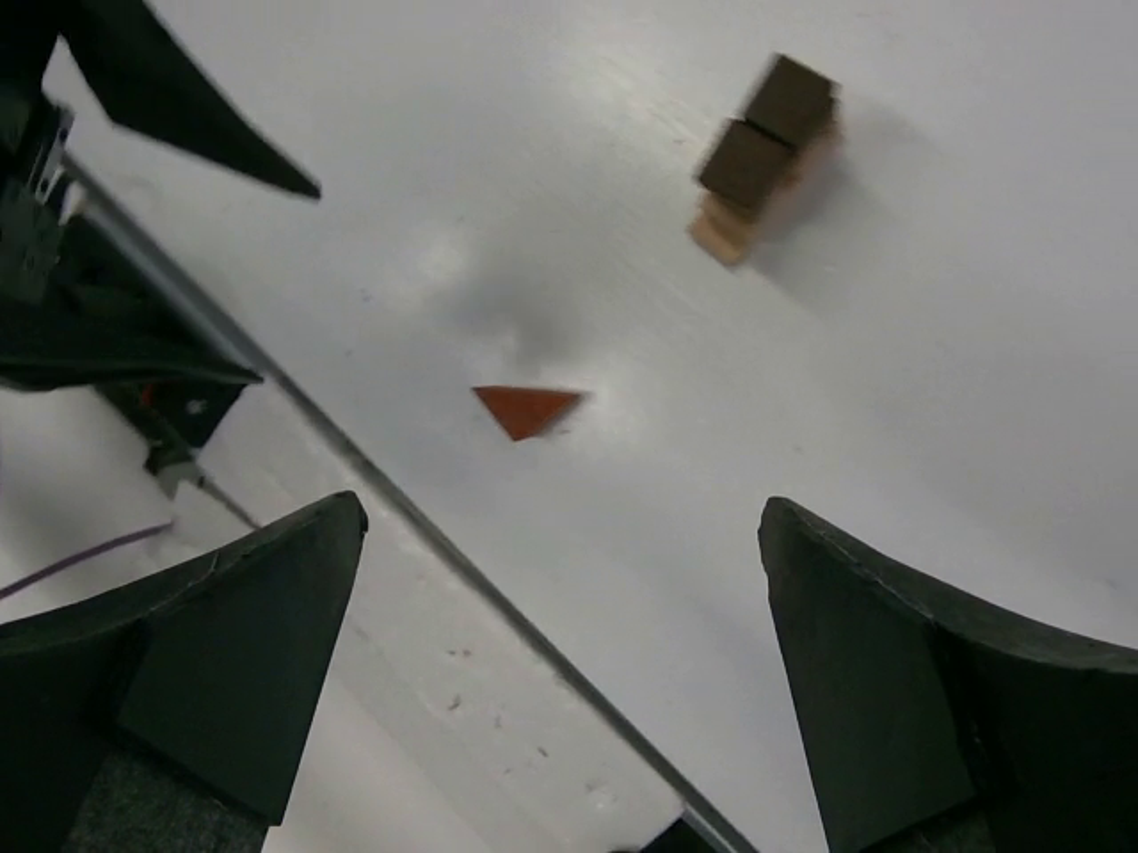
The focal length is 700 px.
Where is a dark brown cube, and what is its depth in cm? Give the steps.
Pixel: (792, 105)
Edges: (775, 138), (813, 71)
Span in the image = √((813 - 775)² + (138 - 71)²) = 77 px
True span ≈ 3.0 cm
Depth = focal length · true span / span in the image = 700 · 3.0 / 77 = 27.3 cm
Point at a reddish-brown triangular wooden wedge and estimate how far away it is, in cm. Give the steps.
Pixel: (523, 413)
Edges: (523, 438), (527, 387)
Span in the image = √((527 - 523)² + (438 - 387)²) = 51 px
True span ≈ 3.0 cm
Depth = focal length · true span / span in the image = 700 · 3.0 / 51 = 41.2 cm
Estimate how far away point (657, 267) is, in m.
0.402
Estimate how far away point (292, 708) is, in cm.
11.6
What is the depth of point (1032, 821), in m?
0.062
